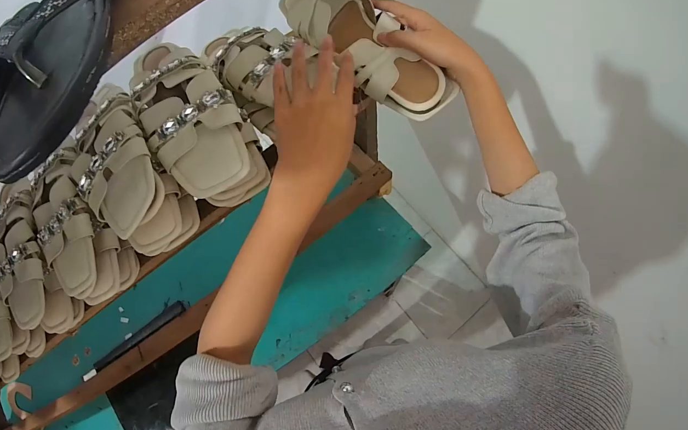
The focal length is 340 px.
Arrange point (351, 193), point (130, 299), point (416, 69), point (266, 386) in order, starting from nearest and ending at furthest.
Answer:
point (266, 386)
point (416, 69)
point (351, 193)
point (130, 299)

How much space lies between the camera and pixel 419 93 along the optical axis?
339mm

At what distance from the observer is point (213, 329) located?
0.30 m

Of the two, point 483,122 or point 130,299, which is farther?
point 130,299

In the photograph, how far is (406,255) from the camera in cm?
76.8

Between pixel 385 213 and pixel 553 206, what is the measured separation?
20.91 inches

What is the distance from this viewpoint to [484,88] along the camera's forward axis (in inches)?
12.56

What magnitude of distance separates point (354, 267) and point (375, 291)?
2.92 inches

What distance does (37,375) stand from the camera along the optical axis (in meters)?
0.66

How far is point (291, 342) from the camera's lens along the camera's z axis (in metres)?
0.71

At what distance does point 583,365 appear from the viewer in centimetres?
16.9

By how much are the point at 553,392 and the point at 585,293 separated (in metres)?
0.09

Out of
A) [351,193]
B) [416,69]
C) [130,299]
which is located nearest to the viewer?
[416,69]

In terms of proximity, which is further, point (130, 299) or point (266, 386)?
point (130, 299)

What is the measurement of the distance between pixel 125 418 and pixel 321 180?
88.9 centimetres

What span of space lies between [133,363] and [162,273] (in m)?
0.30

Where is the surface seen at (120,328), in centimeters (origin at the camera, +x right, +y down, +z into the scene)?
(-59.6, 33.2, 74.2)

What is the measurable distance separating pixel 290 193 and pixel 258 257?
0.213ft

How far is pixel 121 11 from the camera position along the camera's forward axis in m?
0.17

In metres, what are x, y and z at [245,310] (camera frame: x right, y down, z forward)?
(-0.089, 0.091, 0.298)

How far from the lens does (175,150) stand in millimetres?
297

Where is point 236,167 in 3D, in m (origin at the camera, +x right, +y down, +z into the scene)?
(-0.099, -0.043, 0.300)
